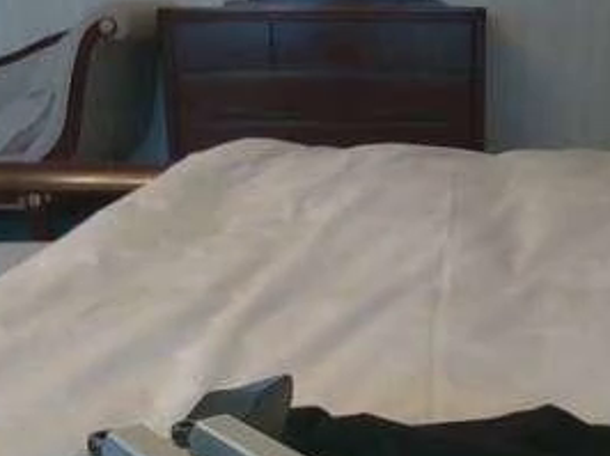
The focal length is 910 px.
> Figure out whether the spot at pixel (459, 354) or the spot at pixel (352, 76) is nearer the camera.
The spot at pixel (459, 354)
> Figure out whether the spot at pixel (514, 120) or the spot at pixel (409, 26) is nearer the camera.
The spot at pixel (409, 26)
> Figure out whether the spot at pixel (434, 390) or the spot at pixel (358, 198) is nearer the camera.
The spot at pixel (434, 390)
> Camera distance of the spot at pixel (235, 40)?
10.8 ft
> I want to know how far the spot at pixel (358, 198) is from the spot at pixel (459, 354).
1.9 ft
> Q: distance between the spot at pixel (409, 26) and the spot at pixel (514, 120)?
2.5 ft
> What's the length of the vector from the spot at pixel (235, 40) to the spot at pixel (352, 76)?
1.4 ft
